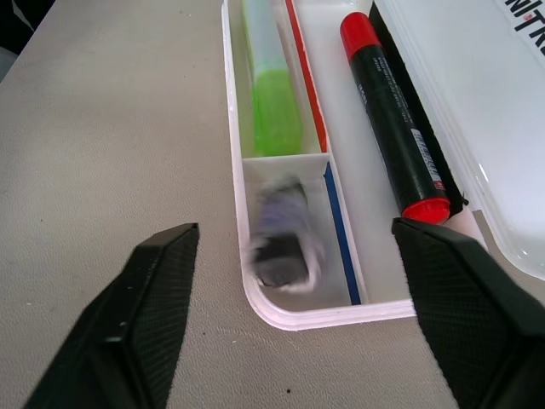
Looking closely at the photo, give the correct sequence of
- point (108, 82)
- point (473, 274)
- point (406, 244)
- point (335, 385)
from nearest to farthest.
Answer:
point (473, 274) → point (406, 244) → point (335, 385) → point (108, 82)

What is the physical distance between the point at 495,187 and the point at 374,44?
0.10 m

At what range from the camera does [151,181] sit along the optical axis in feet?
0.54

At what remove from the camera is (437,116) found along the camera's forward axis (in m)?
0.16

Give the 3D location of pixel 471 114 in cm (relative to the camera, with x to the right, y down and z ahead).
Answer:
(9.0, -4.0, 14.6)

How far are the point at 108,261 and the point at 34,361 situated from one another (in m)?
0.04

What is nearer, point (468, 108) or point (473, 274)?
point (473, 274)

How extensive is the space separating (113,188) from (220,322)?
0.09 m

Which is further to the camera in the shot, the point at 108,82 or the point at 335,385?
the point at 108,82

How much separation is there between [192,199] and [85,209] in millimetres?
51

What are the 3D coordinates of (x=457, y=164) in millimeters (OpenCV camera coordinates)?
(85, -18, 150)

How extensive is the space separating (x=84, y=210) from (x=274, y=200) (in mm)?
90

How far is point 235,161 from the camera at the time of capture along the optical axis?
15.5 centimetres

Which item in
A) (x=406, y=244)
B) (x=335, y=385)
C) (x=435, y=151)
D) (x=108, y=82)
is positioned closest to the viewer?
(x=406, y=244)

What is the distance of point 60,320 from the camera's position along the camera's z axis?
0.13 metres

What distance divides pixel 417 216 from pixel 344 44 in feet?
0.39

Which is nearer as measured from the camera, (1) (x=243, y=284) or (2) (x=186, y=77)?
(1) (x=243, y=284)

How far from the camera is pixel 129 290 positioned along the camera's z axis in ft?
0.21

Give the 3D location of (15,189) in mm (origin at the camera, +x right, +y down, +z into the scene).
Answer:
(-122, -7, 161)

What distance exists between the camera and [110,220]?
15.5cm

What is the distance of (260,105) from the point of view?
0.17m

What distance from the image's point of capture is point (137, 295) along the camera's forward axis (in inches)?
2.47

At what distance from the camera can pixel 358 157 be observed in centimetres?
17.1
